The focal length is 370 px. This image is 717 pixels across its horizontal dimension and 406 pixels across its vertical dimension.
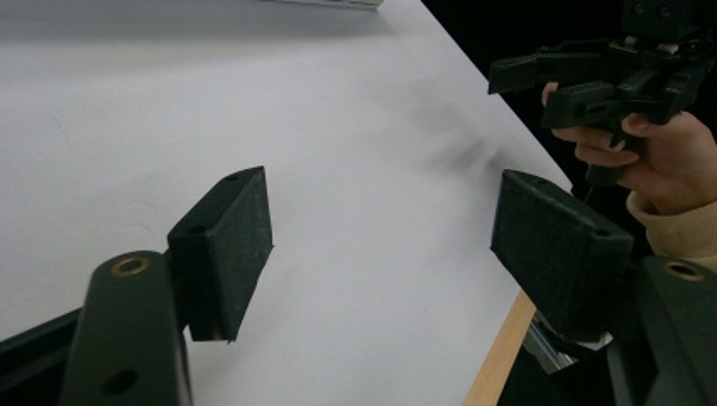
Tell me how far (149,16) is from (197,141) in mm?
89

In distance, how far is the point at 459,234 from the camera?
0.893 ft

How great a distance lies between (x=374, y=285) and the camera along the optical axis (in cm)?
20.3

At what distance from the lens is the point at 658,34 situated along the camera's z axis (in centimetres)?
24.1

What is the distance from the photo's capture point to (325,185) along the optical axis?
222mm

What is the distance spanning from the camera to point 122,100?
0.17 meters

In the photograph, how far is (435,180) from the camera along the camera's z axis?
0.29 m

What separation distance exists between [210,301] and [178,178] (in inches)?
4.36

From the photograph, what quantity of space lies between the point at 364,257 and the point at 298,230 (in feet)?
0.14

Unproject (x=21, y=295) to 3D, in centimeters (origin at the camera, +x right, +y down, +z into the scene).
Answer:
(-10.9, 3.0, 11.8)

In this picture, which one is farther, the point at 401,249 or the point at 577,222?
the point at 401,249

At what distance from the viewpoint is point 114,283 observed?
6.6cm

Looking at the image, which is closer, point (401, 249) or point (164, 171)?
point (164, 171)

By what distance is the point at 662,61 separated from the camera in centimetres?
23.6

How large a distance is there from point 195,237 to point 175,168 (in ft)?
0.38

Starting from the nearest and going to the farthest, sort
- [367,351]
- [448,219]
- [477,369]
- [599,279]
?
[599,279] < [367,351] < [477,369] < [448,219]

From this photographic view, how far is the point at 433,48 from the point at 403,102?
6.17 inches

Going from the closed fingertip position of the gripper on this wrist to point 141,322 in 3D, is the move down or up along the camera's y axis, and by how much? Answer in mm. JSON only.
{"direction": "down", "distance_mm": 23}

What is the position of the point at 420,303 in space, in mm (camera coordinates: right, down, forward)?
(36, 59, 216)

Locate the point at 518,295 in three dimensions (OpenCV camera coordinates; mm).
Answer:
(121, 70, 278)

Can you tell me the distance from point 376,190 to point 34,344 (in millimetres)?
199

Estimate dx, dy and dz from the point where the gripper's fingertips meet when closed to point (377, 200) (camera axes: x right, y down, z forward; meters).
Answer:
(0.008, 0.003, 0.133)

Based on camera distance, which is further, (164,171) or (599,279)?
(164,171)

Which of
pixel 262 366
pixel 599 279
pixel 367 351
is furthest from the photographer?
pixel 367 351

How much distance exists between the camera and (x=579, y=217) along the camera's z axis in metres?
0.08

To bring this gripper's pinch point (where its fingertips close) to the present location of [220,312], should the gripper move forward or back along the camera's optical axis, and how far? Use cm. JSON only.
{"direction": "back", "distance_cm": 2.9}

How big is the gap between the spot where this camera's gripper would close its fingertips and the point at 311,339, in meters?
0.09
